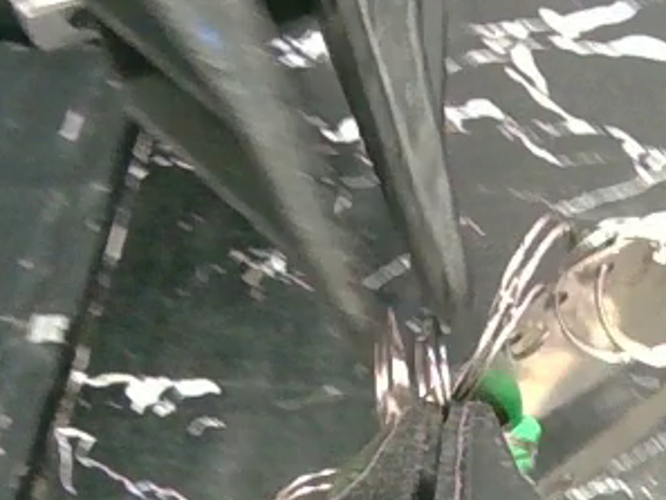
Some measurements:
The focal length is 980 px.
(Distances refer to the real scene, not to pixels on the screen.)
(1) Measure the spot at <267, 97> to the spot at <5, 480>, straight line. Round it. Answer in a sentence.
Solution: Between the spot at <267, 97> and the spot at <5, 480>, the distance is 20 cm.
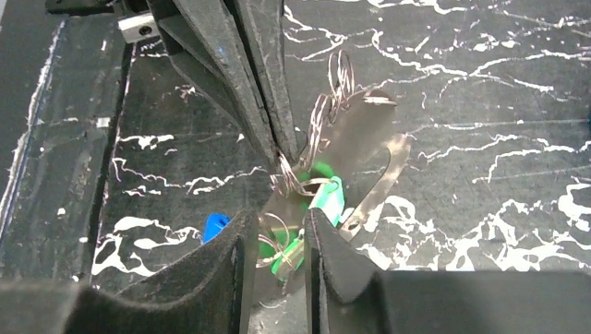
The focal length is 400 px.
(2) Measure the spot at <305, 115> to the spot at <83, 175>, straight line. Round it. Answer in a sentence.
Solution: Between the spot at <305, 115> and the spot at <83, 175>, the distance is 17 cm.
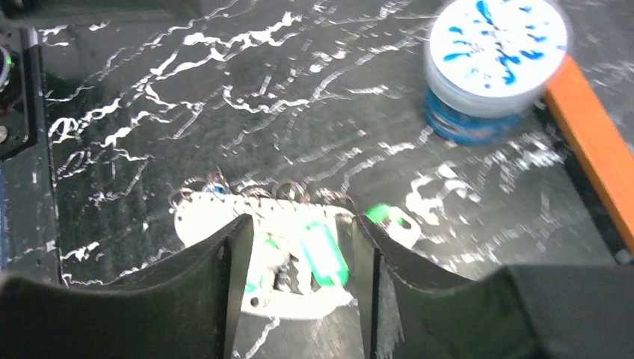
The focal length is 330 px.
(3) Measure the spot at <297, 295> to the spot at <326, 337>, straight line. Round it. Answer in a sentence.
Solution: Between the spot at <297, 295> and the spot at <326, 337>, the distance is 3 cm.
